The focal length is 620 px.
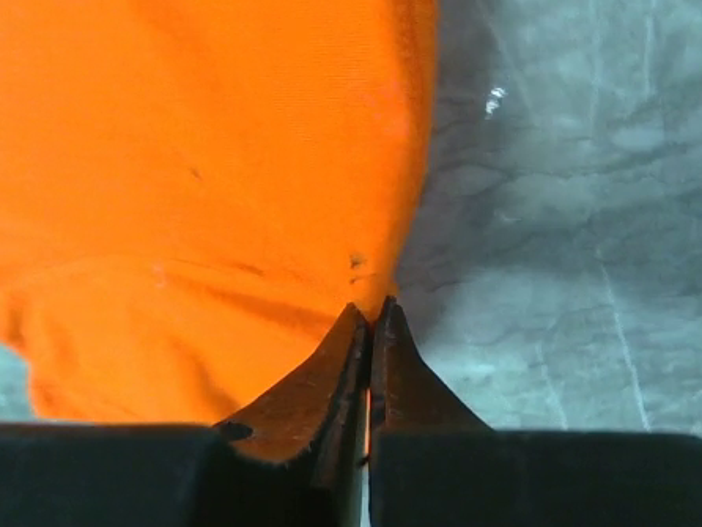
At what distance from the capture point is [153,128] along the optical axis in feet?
0.597

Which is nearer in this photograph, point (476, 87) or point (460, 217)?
point (476, 87)

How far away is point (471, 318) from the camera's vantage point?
17.0cm

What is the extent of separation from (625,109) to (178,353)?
0.177m

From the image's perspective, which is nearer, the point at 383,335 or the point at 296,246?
the point at 383,335

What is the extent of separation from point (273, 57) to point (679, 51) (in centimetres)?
9.0

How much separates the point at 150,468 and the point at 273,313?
17.0 centimetres

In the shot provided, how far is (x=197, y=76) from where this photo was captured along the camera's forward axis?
6.42 inches

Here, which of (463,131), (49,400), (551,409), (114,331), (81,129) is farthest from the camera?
(49,400)

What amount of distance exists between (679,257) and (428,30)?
7.5 centimetres

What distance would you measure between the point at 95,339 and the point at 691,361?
0.715 feet

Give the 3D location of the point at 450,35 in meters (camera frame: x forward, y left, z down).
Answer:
(0.130, -0.021, -0.049)

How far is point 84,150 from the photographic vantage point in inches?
7.90

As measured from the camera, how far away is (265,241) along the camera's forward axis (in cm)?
18.7

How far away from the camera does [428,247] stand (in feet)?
0.537

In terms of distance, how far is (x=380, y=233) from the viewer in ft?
0.539

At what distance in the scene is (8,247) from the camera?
0.831 feet

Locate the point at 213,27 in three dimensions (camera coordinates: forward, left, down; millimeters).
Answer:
(152, 34, -58)

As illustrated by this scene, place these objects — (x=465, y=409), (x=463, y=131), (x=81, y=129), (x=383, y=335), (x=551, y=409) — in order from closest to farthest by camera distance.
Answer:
(x=465, y=409)
(x=383, y=335)
(x=463, y=131)
(x=551, y=409)
(x=81, y=129)

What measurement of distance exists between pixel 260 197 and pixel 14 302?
0.507ft

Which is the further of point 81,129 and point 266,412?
point 81,129

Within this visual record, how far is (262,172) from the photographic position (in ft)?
0.560

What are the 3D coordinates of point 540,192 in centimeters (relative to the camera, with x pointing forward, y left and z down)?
(14.1, -4.4, -1.6)
